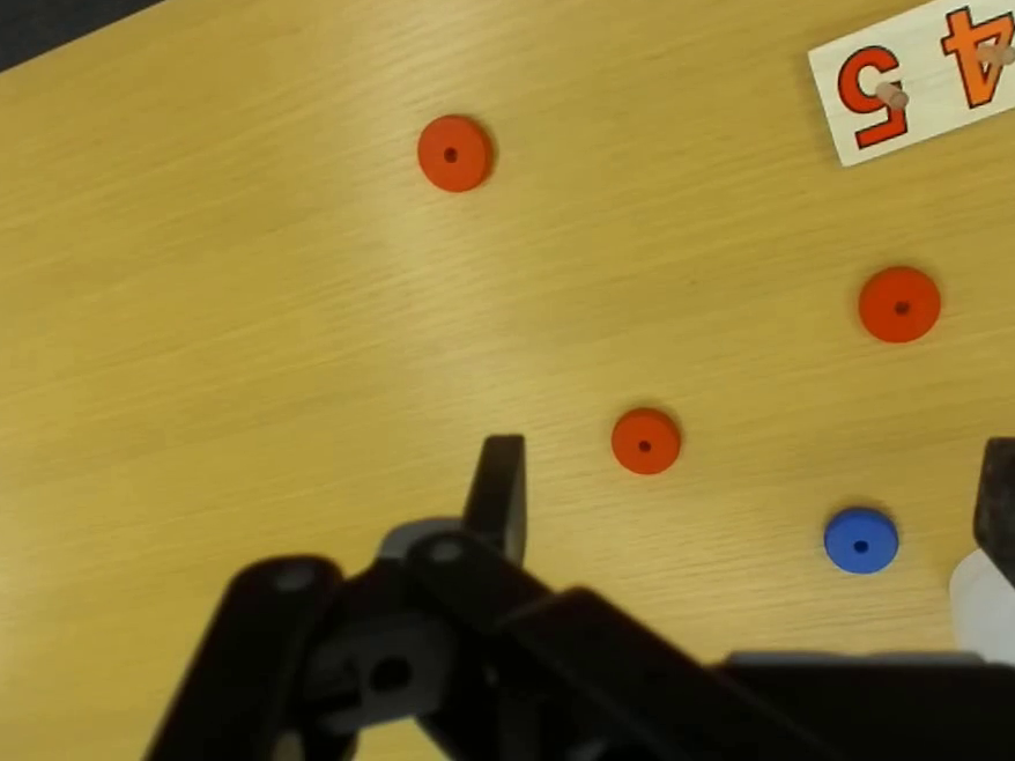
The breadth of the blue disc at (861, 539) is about thirty-eight millimetres.
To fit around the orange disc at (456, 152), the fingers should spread thirty-seven millimetres.
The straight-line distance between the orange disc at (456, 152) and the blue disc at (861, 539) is two hundred ninety-six millimetres.
